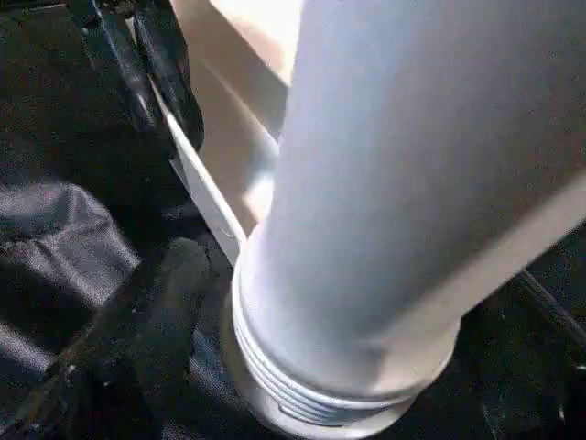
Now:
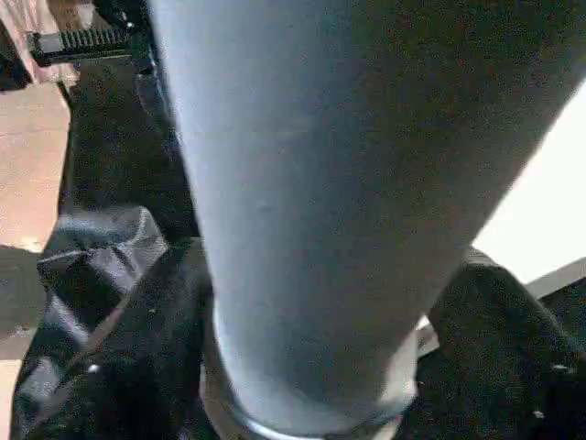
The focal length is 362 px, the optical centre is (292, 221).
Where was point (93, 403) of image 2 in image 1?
on the gripper
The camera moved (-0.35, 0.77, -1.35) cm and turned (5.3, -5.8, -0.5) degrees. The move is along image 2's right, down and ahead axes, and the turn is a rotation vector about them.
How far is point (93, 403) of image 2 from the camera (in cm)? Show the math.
Same point in image 1: it moves with the camera, so can't triangulate
Depth ≈ 5.3 cm
